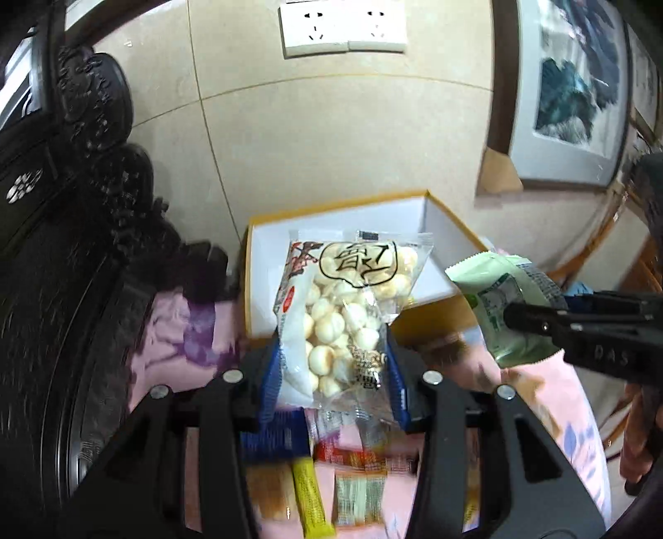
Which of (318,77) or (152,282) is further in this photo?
(152,282)

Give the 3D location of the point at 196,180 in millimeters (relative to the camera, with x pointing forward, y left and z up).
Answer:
(359, 218, 135)

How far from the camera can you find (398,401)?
0.07 meters

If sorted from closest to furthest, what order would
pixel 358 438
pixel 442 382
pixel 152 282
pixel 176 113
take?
1. pixel 442 382
2. pixel 358 438
3. pixel 176 113
4. pixel 152 282

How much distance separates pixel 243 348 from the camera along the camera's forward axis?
35.3cm

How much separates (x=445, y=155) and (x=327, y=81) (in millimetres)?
238

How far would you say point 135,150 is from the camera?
0.23m

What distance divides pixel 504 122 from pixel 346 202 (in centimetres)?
32.4

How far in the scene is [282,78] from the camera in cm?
27.9

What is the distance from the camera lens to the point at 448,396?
0.07 m

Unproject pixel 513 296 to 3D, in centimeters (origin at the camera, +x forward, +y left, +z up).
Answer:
(13.8, -12.2, -2.2)

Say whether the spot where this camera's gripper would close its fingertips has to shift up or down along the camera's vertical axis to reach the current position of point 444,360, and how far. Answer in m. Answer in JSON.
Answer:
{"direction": "down", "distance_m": 0.090}

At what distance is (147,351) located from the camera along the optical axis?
345mm

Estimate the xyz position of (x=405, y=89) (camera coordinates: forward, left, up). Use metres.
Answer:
(0.306, -0.113, 0.263)

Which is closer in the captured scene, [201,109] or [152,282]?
[201,109]

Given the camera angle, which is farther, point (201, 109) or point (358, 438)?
point (201, 109)

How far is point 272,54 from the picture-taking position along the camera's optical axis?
9.87 inches

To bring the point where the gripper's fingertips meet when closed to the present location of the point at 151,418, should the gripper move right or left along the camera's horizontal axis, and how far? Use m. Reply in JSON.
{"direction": "left", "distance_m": 0.051}

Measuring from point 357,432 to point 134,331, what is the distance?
35.5 centimetres

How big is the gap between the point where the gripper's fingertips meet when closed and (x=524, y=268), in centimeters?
14.3

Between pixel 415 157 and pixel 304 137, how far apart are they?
0.19 m

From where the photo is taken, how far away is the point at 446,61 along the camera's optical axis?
0.894 feet

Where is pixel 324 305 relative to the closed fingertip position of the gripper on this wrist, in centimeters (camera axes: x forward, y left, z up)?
(-1.6, 0.3, 1.6)

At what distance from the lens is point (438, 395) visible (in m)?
0.07

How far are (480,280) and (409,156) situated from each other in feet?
0.98

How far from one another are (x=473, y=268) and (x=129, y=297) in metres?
0.47

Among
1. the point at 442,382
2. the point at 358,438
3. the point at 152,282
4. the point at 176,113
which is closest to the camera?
the point at 442,382
